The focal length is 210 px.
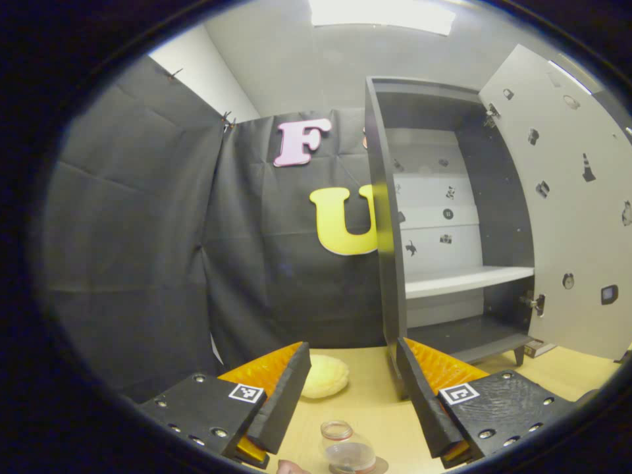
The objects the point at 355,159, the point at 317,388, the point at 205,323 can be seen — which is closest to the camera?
the point at 317,388

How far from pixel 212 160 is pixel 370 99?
86.5 centimetres

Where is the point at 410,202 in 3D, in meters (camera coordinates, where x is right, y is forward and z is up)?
(0.312, 0.642, 0.134)

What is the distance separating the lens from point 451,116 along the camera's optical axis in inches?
19.65

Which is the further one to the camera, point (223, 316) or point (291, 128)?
point (291, 128)

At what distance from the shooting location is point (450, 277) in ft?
1.443

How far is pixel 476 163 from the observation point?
20.49 inches

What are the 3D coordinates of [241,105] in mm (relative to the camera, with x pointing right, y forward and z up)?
(-893, 1774, 1613)

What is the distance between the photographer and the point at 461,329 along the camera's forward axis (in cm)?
45.7

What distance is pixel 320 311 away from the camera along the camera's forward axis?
0.785m

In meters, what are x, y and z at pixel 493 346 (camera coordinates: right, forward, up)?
(0.404, 0.297, -0.302)

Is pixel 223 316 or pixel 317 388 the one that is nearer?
pixel 317 388

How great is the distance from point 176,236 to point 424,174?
980 millimetres

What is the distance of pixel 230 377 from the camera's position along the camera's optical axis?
0.088m

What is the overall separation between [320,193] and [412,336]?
0.703 meters

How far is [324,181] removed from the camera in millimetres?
889

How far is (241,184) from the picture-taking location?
3.060ft

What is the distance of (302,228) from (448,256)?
0.564m

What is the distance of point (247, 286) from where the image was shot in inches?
32.68

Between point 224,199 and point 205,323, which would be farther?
point 224,199

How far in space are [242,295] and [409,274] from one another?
2.175 ft

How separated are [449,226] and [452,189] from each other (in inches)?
6.25

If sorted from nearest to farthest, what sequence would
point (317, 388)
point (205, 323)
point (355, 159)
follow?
point (317, 388), point (205, 323), point (355, 159)
